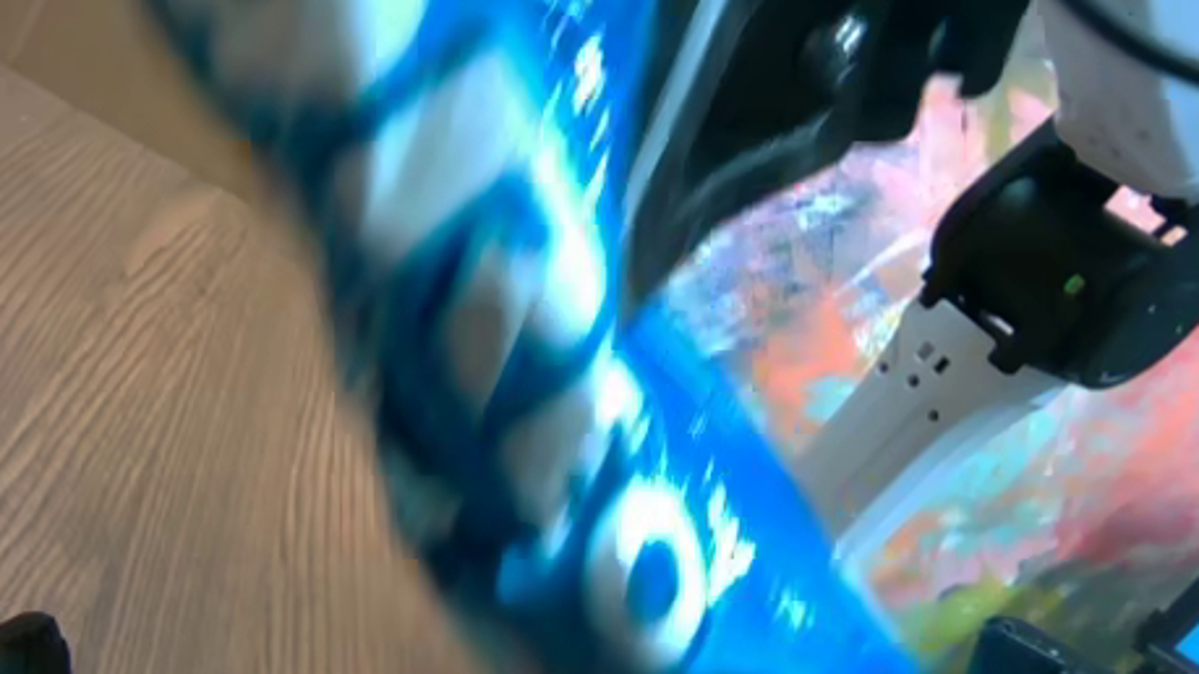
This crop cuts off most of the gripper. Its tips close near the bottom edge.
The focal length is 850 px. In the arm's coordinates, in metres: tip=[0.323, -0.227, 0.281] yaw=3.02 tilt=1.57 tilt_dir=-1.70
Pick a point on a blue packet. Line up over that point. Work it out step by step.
Blue packet: pixel (406, 30)
Going straight down, the gripper lands at: (495, 662)
Gap right in the picture: about -0.043 m
Gap up in the picture: about -0.011 m, ignoring height (the point only appears above the landing spot because of the viewpoint)
Picture right, in the arm's axes = (cos(yaw), sin(yaw)) = (cos(3.02), sin(3.02)) = (-0.993, 0.121)
Picture up, in the arm's axes = (-sin(yaw), cos(yaw)) = (-0.121, -0.993)
Move = gap right * picture right + gap up * picture up = -0.043 * (-0.993, 0.121) + (-0.011) * (-0.121, -0.993) = (0.044, 0.006) m
New position = tip + move = (0.323, -0.227) + (0.044, 0.006) = (0.367, -0.221) m
Length of the move = sqrt(0.044^2 + 0.006^2) = 0.044 m
Already lined up (within 0.02 m)? 0.044 >= 0.02, so no
